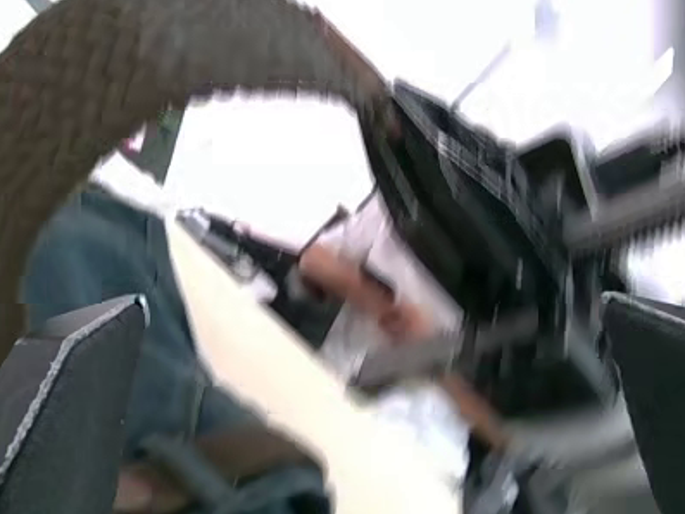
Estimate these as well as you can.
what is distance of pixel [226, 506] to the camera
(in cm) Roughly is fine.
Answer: The camera is 26 centimetres from pixel [226, 506].
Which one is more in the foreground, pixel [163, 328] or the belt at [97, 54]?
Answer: It's the belt at [97, 54].
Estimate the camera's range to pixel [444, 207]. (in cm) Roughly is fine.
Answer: Close to 17 centimetres.
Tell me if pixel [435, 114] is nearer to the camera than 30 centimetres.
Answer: yes
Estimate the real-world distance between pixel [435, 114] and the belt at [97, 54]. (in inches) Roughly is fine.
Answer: Roughly 3 inches.
